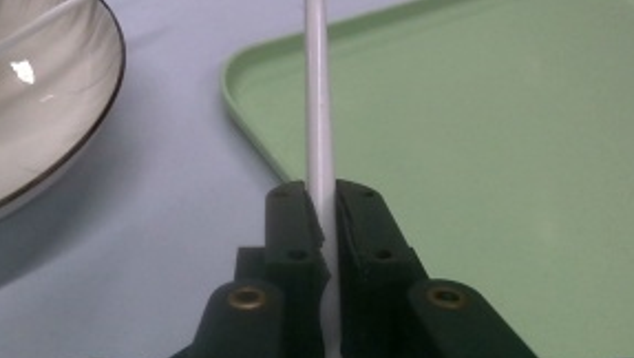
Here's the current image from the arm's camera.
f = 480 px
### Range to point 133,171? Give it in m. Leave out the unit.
0.200

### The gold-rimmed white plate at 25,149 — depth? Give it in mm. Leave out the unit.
185

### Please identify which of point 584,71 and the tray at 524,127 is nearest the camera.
tray at 524,127

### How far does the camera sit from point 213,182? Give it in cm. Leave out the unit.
20.7

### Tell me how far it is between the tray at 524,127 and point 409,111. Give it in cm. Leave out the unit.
6.8

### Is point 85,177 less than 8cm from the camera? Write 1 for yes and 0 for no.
0

